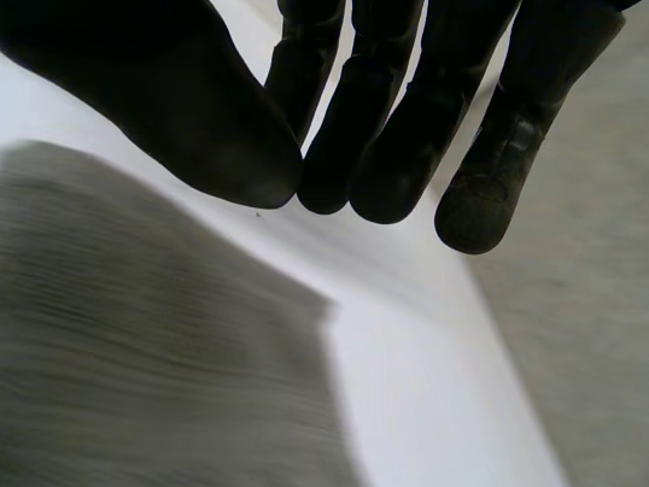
1. Along the viewing direction, how far away is point x=625, y=200 in inches? Digits only.
23.8
2. How far away does point x=636, y=194 sit from the point where this was shot in inches? Digits only.
23.5
3. Can you tell how far point x=449, y=307 is from the camera in inches? Digits only.
21.7
4. Let me know the depth of point x=560, y=385. Report lengths in inches. Digits only.
22.8
5. What distance is point x=647, y=376 from the camera at in inches? Digits only.
20.7
